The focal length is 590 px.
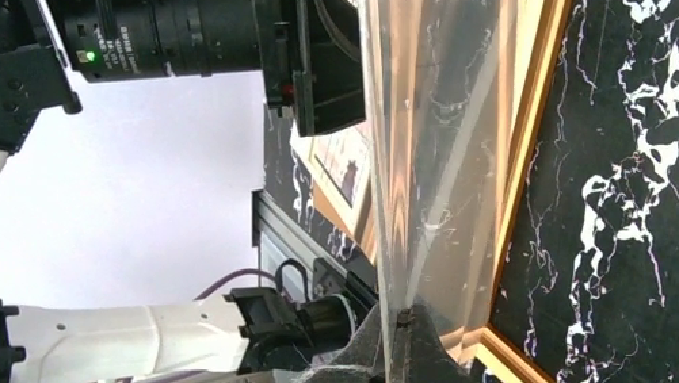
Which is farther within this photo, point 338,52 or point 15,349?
point 15,349

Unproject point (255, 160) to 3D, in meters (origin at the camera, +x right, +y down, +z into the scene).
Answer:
(-0.118, -0.044, 0.896)

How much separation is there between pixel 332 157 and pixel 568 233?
0.339 meters

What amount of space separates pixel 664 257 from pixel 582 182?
0.242 ft

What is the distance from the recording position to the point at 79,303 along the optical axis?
85.4 centimetres

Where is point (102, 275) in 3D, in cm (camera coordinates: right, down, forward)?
(-32.2, 11.8, 85.6)

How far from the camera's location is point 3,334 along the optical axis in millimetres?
486

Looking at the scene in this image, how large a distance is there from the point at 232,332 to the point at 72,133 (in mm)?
359

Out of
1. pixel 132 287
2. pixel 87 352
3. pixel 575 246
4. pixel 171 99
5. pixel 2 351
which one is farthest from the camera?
pixel 132 287

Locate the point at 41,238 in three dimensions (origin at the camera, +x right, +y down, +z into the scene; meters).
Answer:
(-0.373, 0.063, 0.803)

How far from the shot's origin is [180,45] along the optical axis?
370mm

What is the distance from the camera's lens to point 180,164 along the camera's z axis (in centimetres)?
85.0

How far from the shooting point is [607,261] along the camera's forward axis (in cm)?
35.2

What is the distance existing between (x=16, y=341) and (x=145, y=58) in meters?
0.266

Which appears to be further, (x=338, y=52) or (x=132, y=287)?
(x=132, y=287)

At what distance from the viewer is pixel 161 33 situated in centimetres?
36.7

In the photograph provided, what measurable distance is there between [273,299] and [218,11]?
0.342m

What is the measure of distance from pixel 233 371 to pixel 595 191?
39.8 cm

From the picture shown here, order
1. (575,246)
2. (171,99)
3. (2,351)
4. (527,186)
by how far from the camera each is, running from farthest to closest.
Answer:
(171,99)
(2,351)
(527,186)
(575,246)

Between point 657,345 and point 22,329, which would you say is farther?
point 22,329

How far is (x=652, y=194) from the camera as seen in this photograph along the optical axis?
319 millimetres

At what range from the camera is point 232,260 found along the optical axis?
3.095 feet

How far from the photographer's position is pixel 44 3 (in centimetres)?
34.7
